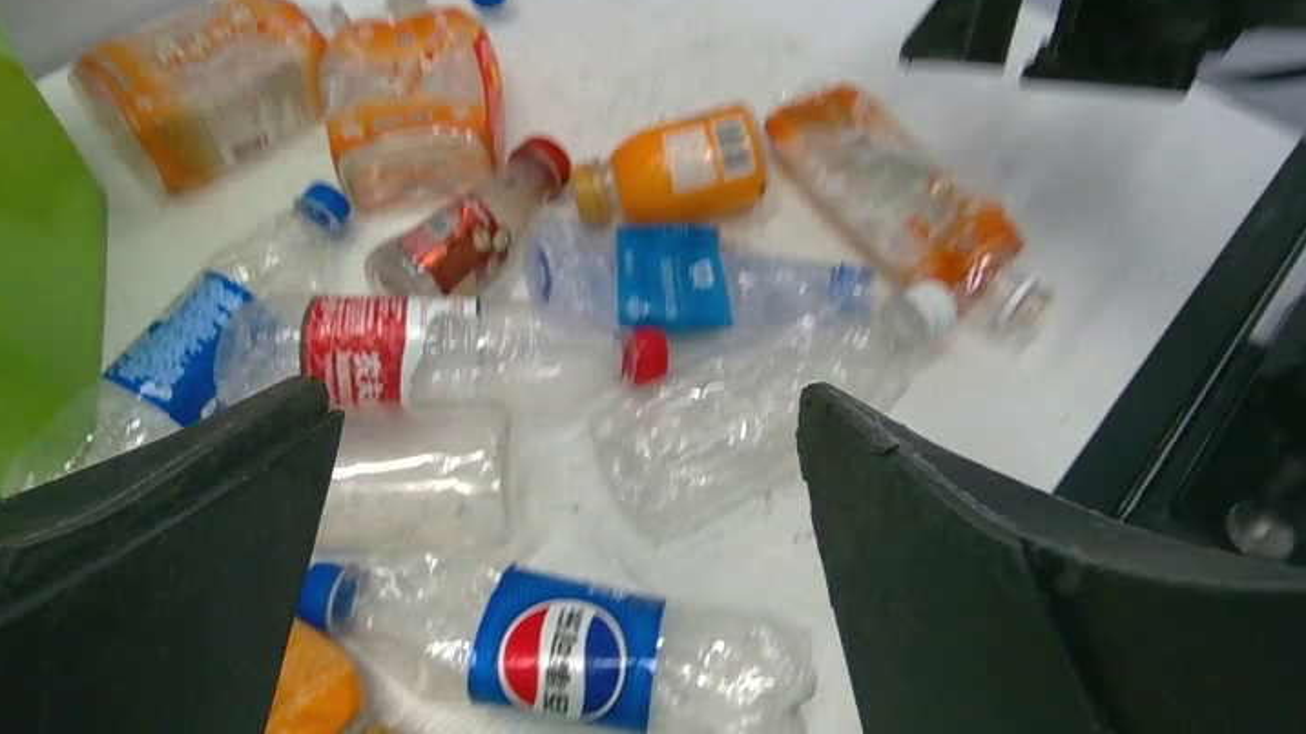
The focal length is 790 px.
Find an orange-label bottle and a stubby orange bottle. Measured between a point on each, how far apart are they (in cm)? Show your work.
Orange-label bottle: at (197, 86), depth ≈ 49.9 cm
Stubby orange bottle: at (686, 176), depth ≈ 47.1 cm
Offset across the image ≈ 31.3 cm
Depth offset = 49.9 - 47.1 = 2.8 cm
Straight-line distance = √(offset across the image² + depth offset²) = √(31.3² + 2.8²) = 31.4 cm
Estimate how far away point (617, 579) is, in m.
0.393
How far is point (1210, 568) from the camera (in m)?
0.065
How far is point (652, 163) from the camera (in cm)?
47.3
